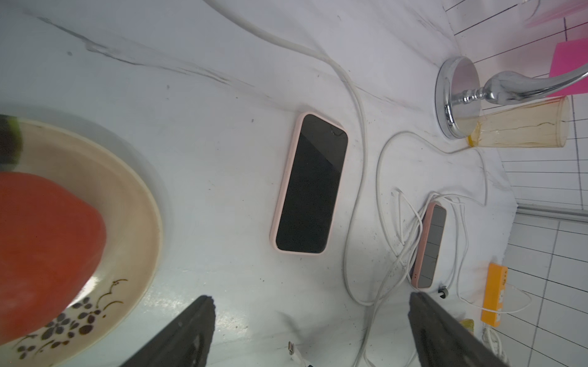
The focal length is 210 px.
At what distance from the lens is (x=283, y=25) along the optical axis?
0.727 ft

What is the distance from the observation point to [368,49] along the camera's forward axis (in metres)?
0.287

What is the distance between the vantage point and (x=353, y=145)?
286 mm

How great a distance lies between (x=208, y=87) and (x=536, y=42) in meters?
0.567

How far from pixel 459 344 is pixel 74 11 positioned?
265 millimetres

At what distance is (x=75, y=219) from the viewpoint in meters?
0.139

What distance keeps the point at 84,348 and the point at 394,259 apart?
1.240 feet

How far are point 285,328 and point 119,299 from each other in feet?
0.561

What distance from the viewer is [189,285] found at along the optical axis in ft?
0.639

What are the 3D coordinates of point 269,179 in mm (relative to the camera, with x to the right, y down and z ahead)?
(-26, -4, 227)

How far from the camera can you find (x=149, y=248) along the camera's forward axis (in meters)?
0.168

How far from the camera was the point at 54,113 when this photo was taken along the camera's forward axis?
0.477 feet

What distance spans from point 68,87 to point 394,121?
363mm

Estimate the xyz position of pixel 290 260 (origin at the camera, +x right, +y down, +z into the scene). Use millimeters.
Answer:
(-4, 86, 248)

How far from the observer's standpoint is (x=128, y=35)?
16.0cm

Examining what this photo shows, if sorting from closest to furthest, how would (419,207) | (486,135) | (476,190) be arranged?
(419,207), (486,135), (476,190)

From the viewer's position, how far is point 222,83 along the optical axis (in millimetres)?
195

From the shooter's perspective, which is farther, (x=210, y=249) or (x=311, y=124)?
(x=311, y=124)

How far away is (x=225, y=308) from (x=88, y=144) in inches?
6.74

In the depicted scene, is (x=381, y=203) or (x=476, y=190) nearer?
(x=381, y=203)

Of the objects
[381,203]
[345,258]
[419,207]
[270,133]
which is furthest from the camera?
[419,207]

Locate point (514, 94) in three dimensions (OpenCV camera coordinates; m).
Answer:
(0.361, -0.137, 0.325)

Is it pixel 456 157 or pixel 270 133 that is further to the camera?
pixel 456 157
